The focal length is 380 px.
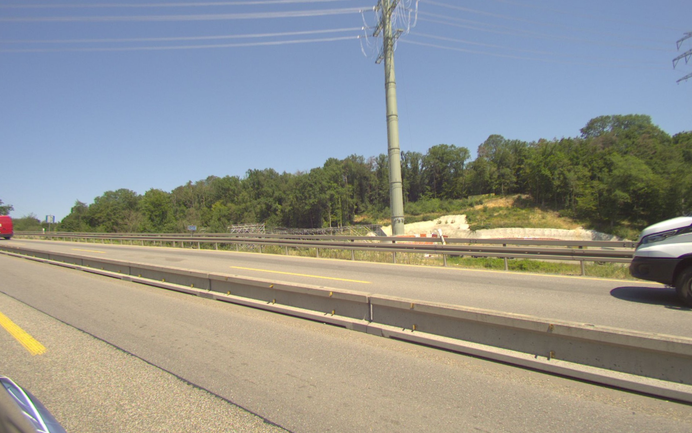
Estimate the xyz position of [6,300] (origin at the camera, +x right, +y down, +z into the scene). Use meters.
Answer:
(-6.99, 1.69, 7.69)

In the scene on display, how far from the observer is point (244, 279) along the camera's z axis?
10.3m

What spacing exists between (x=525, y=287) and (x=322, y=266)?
21.8ft

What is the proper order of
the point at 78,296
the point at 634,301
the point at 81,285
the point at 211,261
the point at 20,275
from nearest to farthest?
the point at 634,301, the point at 78,296, the point at 81,285, the point at 20,275, the point at 211,261

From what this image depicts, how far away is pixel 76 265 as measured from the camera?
13.1 m

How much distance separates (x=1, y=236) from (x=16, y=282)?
4266cm

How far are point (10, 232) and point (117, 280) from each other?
4442cm

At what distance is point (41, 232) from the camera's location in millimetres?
42055

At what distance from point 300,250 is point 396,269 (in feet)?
30.2

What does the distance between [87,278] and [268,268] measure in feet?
17.2

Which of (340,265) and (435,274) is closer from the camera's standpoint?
(435,274)

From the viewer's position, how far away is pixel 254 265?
45.3 ft

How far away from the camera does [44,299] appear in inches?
306

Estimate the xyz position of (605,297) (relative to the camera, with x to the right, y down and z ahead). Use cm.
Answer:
(488, 149, 732)

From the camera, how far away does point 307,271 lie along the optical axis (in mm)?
11743

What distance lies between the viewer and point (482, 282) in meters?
9.23

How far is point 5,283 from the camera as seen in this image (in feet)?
33.5

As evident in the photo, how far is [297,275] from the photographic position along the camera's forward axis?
35.9 feet

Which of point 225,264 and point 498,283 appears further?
point 225,264

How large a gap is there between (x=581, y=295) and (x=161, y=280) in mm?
9099

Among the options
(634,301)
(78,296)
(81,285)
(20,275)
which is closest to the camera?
(634,301)

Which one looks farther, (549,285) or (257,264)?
(257,264)

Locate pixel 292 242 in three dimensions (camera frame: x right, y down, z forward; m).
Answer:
(-2.44, 1.16, 17.33)
